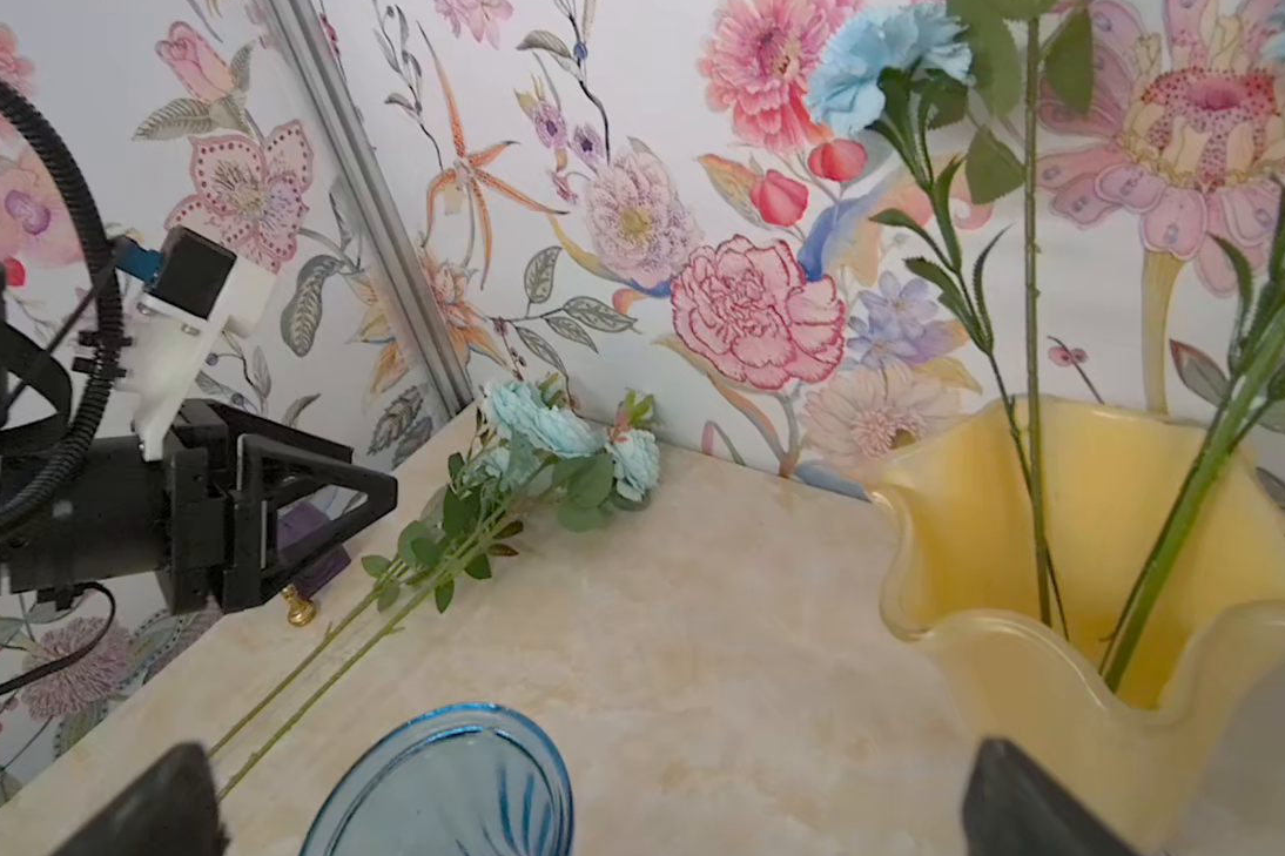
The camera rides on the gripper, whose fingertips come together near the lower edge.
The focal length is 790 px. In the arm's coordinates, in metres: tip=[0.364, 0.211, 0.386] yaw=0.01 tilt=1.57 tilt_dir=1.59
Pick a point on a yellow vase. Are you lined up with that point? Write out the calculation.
Yellow vase: pixel (1013, 651)
Spot straight below the gripper: below the image
Error right in the image ≈ 0.102 m
Error up in the image ≈ 0.131 m
Image right, in the arm's axes = (cos(yaw), sin(yaw)) = (cos(0.01), sin(0.01)) = (1.000, 0.010)
Image up, in the arm's axes = (-sin(yaw), cos(yaw)) = (-0.010, 1.000)
Move = error right × image right + error up × image up = 0.102 × (1.000, 0.010) + 0.131 × (-0.010, 1.000) = (0.101, 0.132) m
Target = tip + move = (0.364, 0.211) + (0.101, 0.132) = (0.465, 0.343) m
Length of the move = √(0.101² + 0.132²) = 0.166 m
Lined up (within 0.02 m)? 0.166 ≥ 0.02, so no
